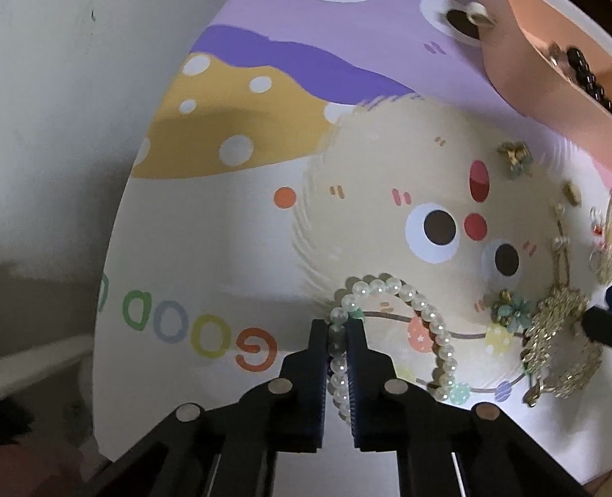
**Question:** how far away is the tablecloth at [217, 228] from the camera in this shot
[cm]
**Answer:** 13.7

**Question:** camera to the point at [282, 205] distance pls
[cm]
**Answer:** 13.8

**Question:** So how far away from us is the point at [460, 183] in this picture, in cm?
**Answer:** 14.0

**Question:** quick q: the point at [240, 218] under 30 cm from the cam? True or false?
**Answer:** True

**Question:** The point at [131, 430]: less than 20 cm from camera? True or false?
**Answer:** True

